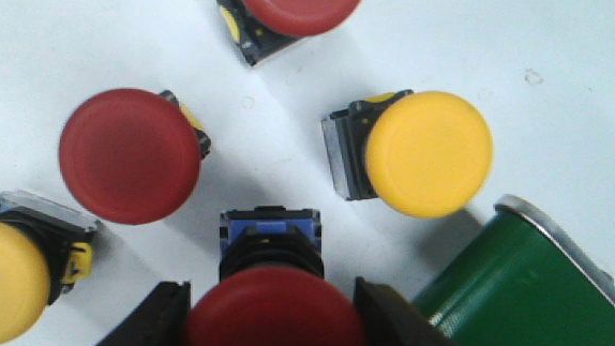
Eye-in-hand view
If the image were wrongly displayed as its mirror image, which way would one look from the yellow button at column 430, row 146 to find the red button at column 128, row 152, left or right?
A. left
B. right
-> B. right
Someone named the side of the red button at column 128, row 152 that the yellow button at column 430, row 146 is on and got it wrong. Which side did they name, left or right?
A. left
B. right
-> A. left
